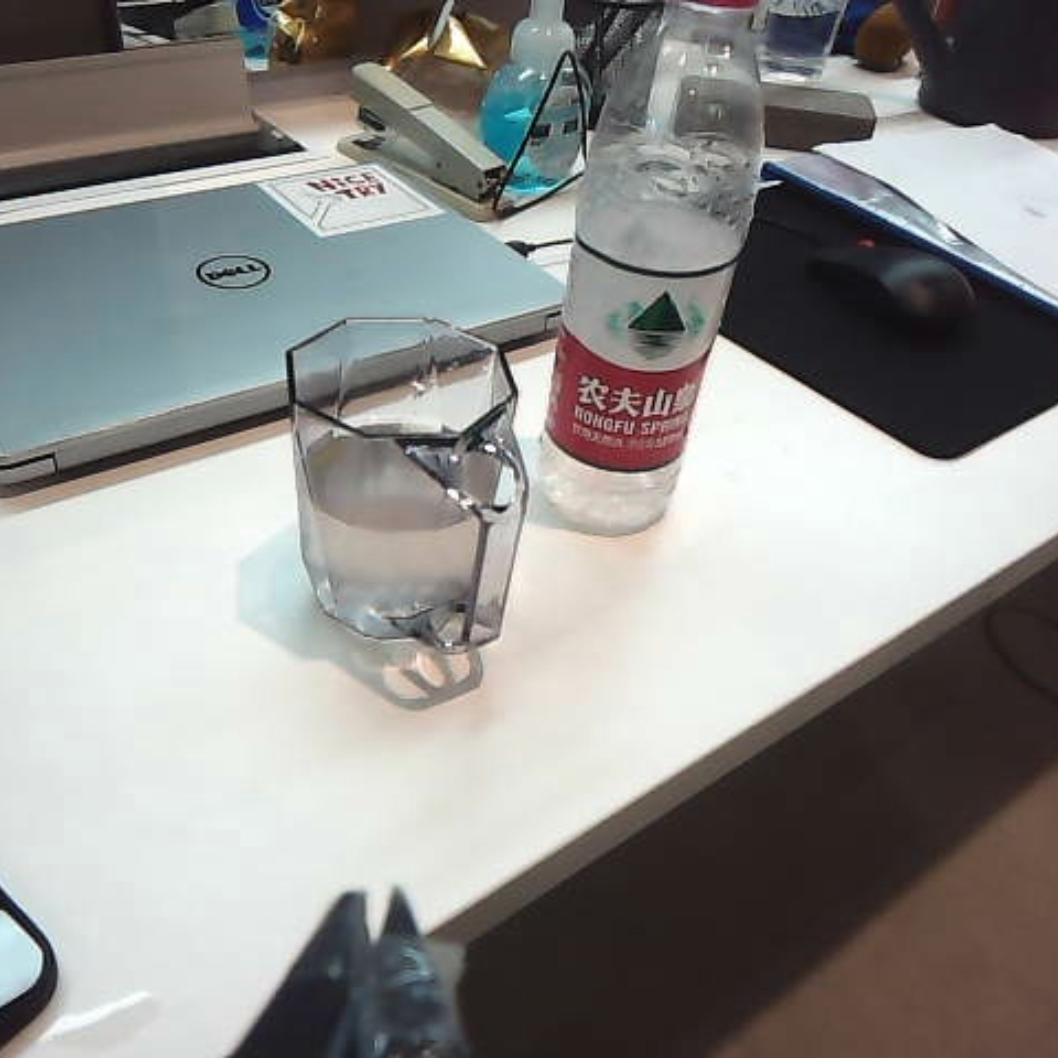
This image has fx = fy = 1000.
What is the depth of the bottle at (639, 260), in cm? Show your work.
Actual span ~ 5.9 cm
Edge pixels: (574, 247), (730, 278)
Span in pixels = sqrt((730 - 574)**2 + (278 - 247)**2) = 159 px
Distance from the camera = focal length * actual span / span in pixels = 1000 * 5.9 / 159 = 37.1 cm
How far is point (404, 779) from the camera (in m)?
0.338
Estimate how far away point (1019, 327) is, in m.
0.617
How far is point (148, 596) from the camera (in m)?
0.394
